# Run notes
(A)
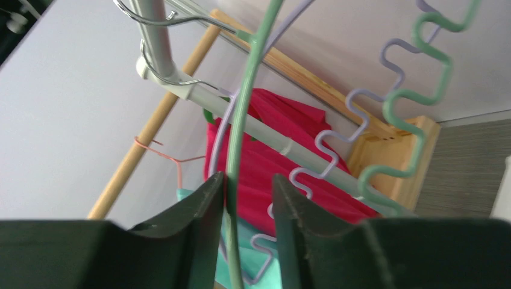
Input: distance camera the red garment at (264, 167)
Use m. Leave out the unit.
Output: 0.505
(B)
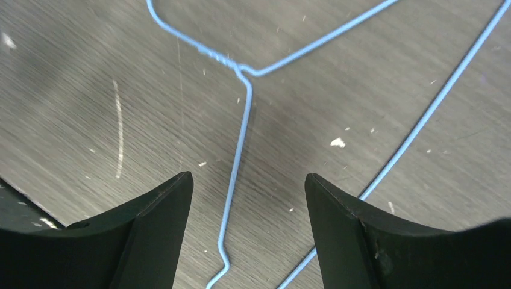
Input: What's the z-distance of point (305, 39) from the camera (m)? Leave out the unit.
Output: 0.195
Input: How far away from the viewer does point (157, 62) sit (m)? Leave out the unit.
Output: 0.204
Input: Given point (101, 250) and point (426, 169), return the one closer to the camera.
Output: point (101, 250)
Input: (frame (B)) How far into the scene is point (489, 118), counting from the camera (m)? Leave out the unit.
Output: 0.189
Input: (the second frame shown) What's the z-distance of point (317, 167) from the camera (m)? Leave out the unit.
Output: 0.200
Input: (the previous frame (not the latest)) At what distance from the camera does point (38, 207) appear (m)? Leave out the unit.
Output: 0.584
